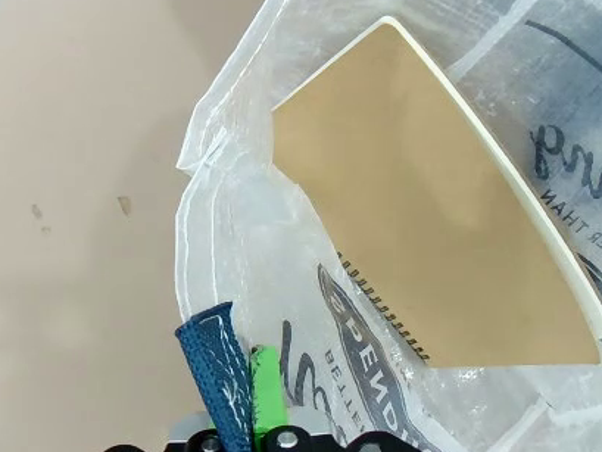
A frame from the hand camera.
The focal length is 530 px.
Going straight from point column 6, row 292 to the navy strap handle located at column 212, row 361 covers 256 millimetres.
In this photo, of point column 90, row 224 and the navy strap handle located at column 212, row 361, the more distant one is point column 90, row 224.
Between point column 25, row 367 and point column 144, row 408, the distance is 83 millimetres.
Point column 90, row 224 lies at a distance from point column 106, row 8 of about 161 millimetres.
The estimated depth of point column 25, row 367 from the camera is 301 millimetres.
